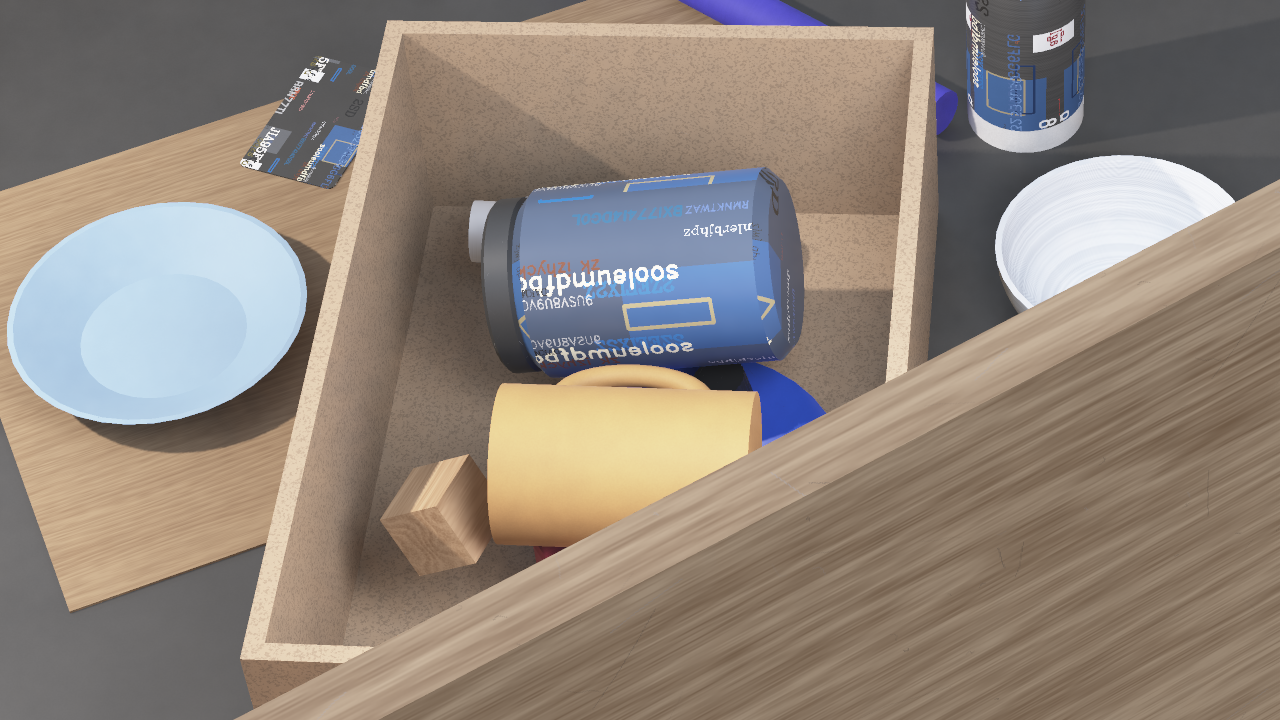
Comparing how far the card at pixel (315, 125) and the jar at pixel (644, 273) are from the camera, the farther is the card.
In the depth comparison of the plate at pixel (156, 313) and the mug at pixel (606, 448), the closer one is the mug.
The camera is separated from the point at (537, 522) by 1.47 metres.
